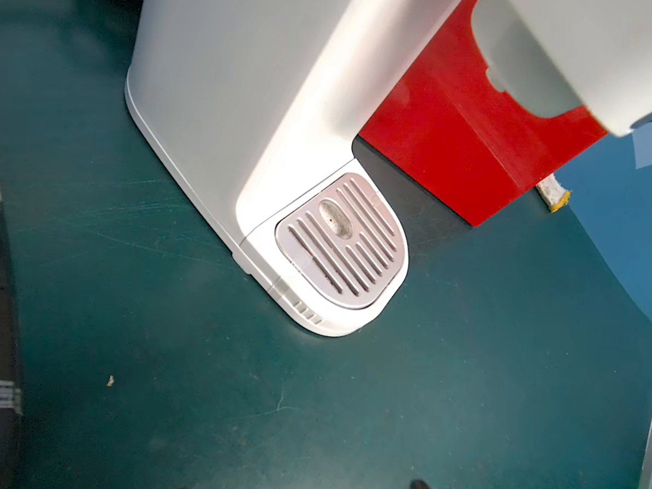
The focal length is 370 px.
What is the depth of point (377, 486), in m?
0.19
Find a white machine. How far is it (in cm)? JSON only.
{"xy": [290, 21], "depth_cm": 12.7}
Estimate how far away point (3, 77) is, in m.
0.17
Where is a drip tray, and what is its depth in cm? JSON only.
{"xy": [341, 237], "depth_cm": 21.8}
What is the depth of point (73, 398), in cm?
14.1
